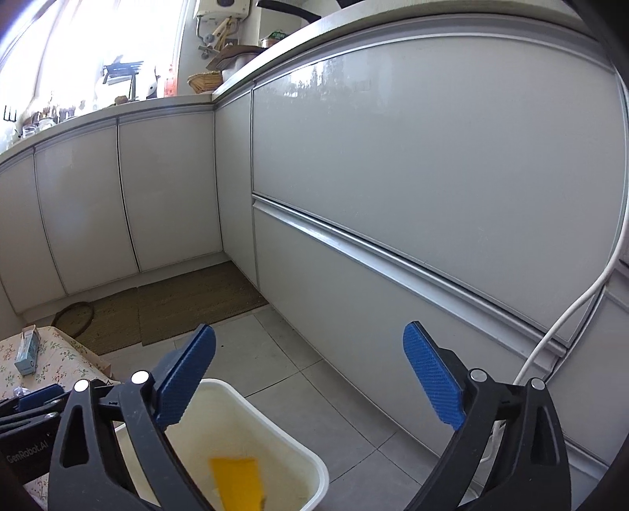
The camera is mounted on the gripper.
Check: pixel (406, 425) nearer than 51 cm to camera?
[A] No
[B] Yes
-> B
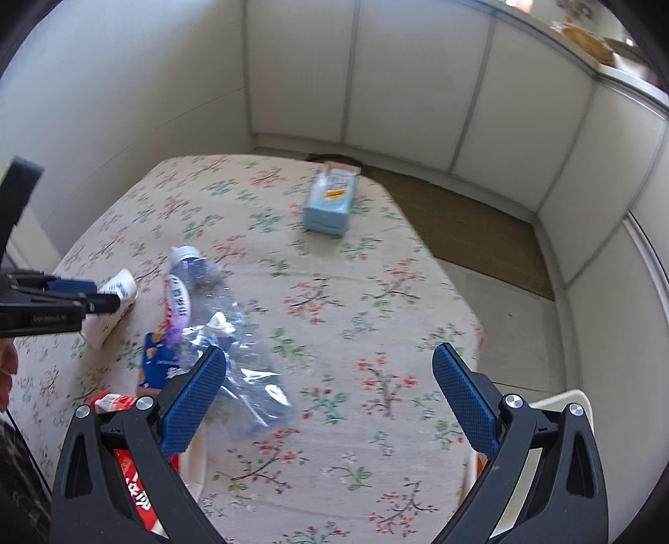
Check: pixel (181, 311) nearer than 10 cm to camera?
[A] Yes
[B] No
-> B
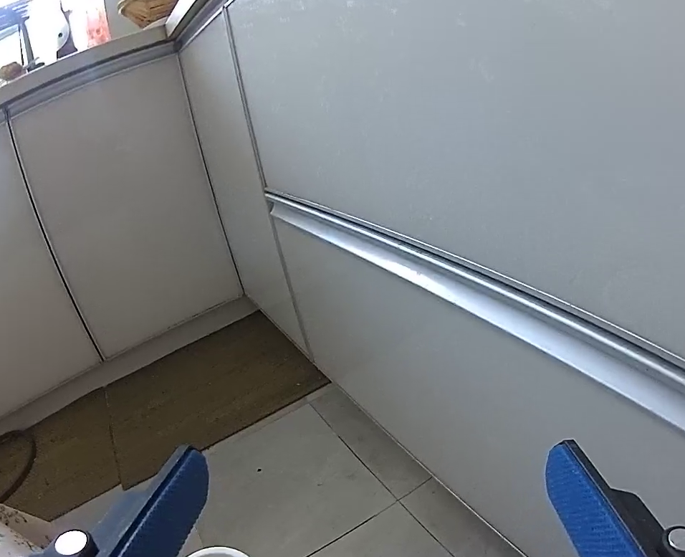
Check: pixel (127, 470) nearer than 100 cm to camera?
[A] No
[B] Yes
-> B
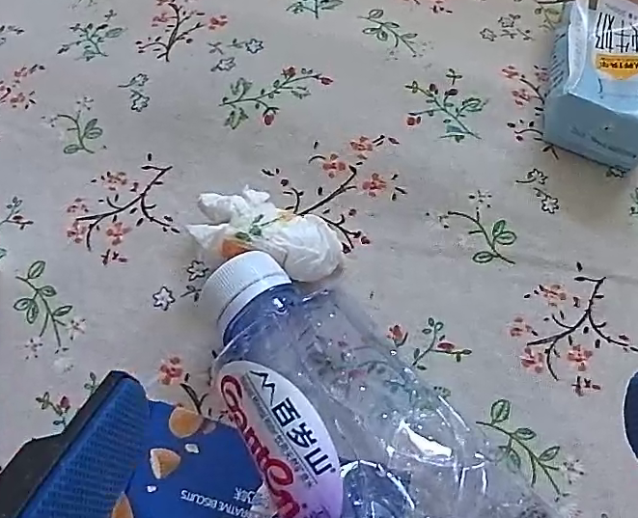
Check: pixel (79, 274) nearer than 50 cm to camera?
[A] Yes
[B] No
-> A
